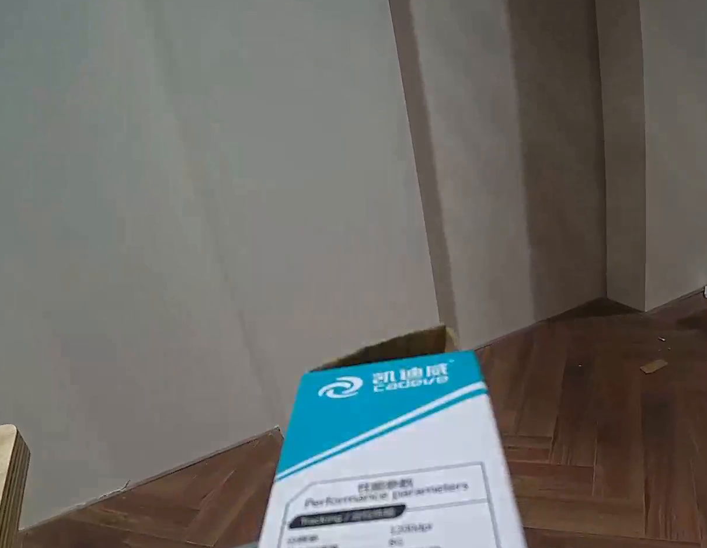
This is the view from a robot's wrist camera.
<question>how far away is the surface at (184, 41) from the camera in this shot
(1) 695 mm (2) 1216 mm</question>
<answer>2</answer>
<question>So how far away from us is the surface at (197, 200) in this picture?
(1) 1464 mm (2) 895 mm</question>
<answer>1</answer>
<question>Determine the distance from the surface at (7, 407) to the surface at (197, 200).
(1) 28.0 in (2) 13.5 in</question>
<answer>1</answer>
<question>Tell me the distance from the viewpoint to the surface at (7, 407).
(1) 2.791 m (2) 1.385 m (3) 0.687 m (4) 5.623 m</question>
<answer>2</answer>
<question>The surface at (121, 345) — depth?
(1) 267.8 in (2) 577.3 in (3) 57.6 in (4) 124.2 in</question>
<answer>3</answer>
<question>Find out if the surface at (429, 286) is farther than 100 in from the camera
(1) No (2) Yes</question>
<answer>1</answer>
